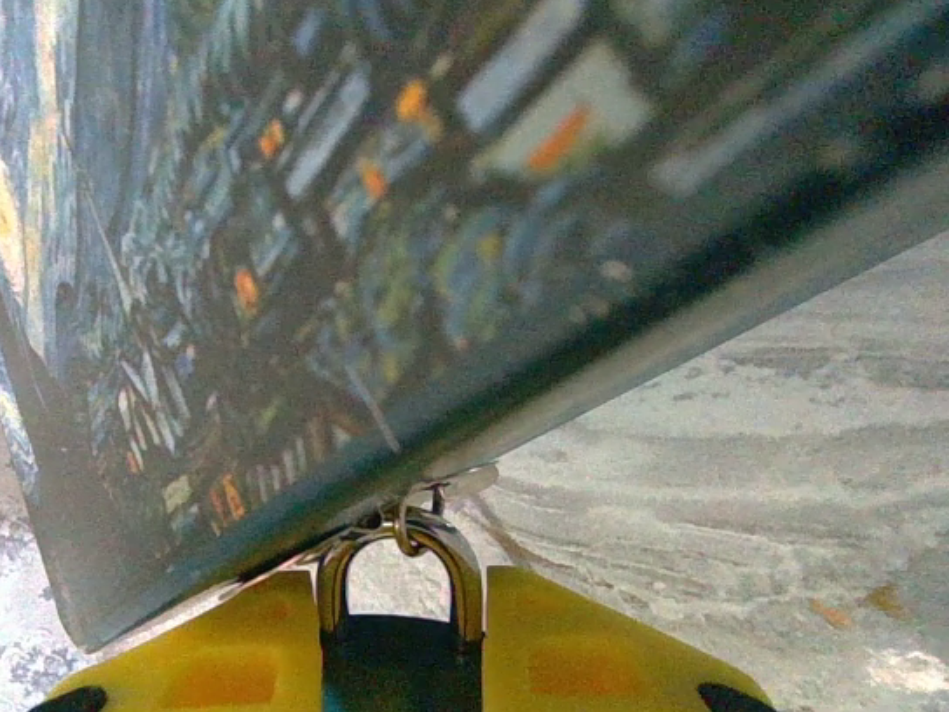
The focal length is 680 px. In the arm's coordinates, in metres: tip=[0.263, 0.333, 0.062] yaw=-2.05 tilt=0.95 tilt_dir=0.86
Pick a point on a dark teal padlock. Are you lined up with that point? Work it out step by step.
Dark teal padlock: at (400, 702)
Where the gripper would land, going straight down: (401, 610)
Gap right in the image ≈ 0.009 m
Gap up in the image ≈ -0.005 m
Image right, in the arm's axes = (cos(yaw), sin(yaw)) = (cos(-2.05), sin(-2.05)) = (-0.461, -0.887)
Image up, in the arm's axes = (-sin(yaw), cos(yaw)) = (0.887, -0.461)
Move = gap right * image right + gap up * image up = 0.009 * (-0.461, -0.887) + (-0.005) * (0.887, -0.461) = (-0.009, -0.006) m
New position = tip + move = (0.263, 0.333) + (-0.009, -0.006) = (0.254, 0.327) m
Length of the move = sqrt((-0.009)^2 + (-0.006)^2) = 0.011 m
Lined up (within 0.02 m)? 0.011 < 0.02, so yes
